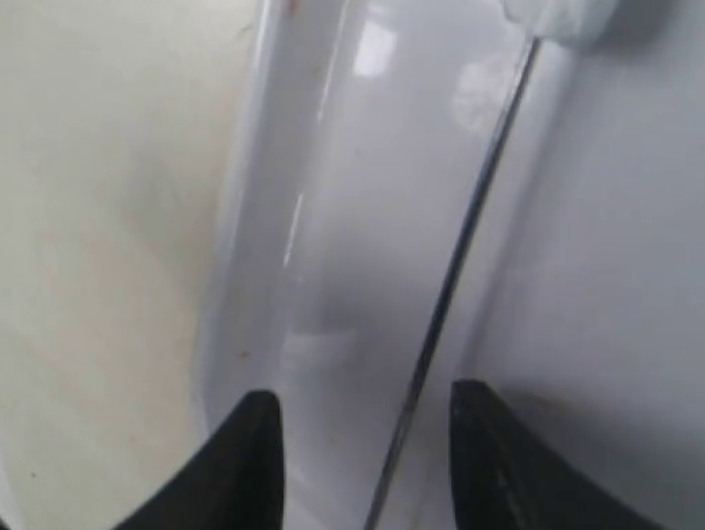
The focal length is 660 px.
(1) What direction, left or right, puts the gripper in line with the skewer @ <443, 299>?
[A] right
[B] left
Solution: A
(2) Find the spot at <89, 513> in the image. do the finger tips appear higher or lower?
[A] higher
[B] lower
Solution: A
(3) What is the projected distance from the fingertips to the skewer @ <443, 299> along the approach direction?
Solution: 0.020 m
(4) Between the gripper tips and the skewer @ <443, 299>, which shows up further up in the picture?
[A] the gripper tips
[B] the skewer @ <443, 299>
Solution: B
